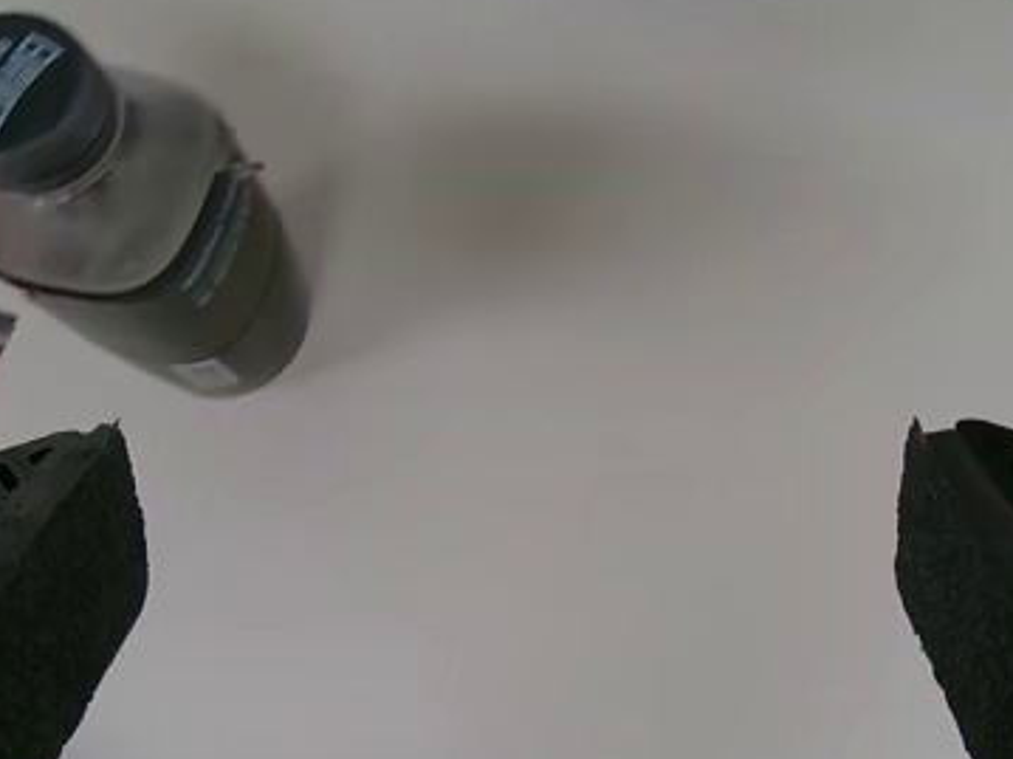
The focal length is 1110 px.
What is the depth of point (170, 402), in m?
0.399
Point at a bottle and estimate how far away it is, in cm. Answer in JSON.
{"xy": [111, 201], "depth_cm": 27.5}
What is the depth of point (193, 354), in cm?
34.1
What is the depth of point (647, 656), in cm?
37.6
